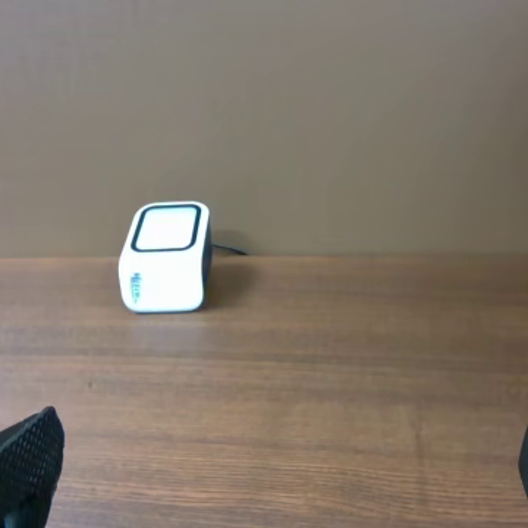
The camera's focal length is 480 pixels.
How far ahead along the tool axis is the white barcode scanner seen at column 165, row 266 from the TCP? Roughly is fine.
38 centimeters
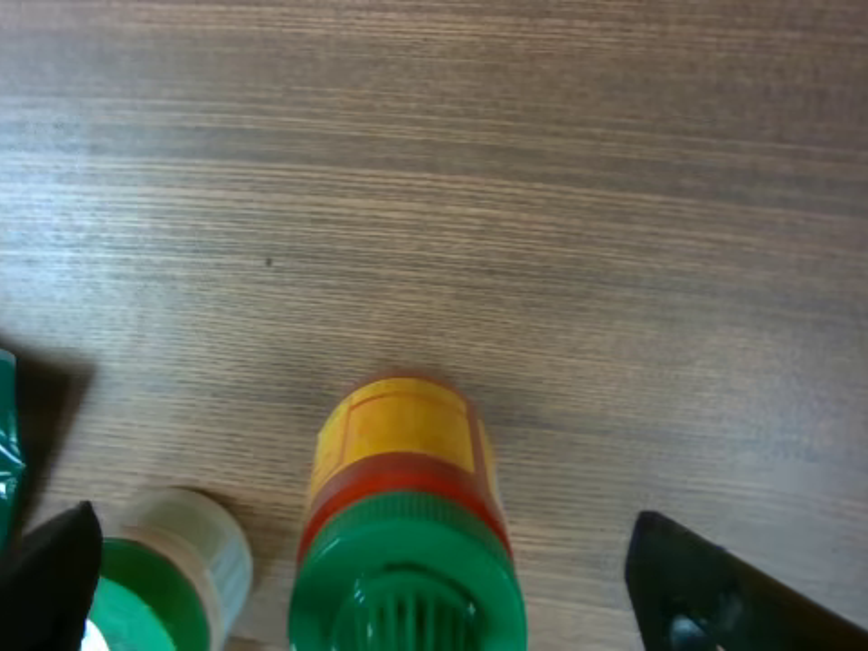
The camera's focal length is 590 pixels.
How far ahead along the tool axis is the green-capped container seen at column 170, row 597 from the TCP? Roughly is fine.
6 centimeters
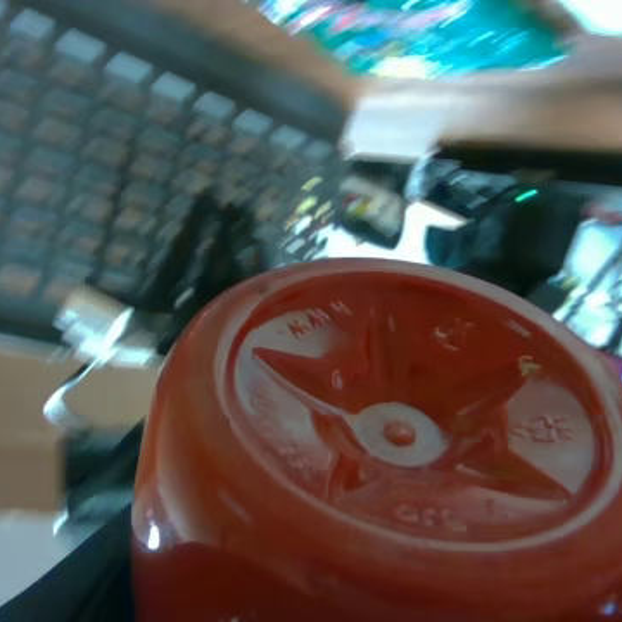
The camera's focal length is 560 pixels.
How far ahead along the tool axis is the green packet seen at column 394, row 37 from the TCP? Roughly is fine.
23 centimeters
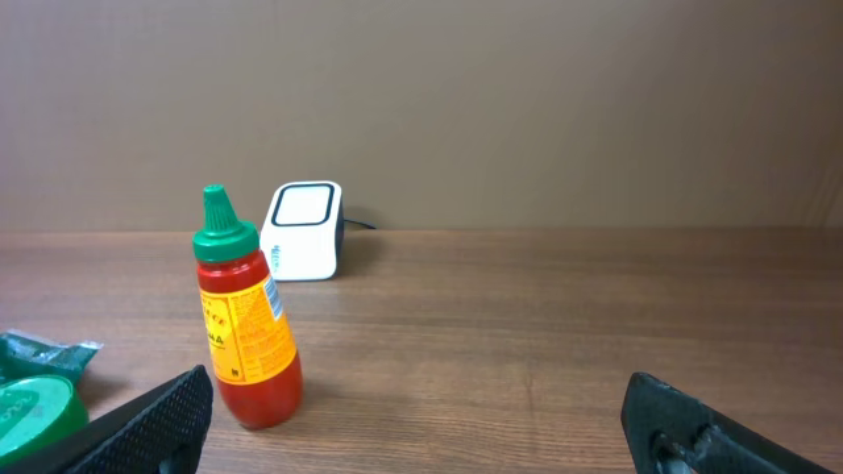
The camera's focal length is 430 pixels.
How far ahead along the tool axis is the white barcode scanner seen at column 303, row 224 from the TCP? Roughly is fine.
40 centimeters
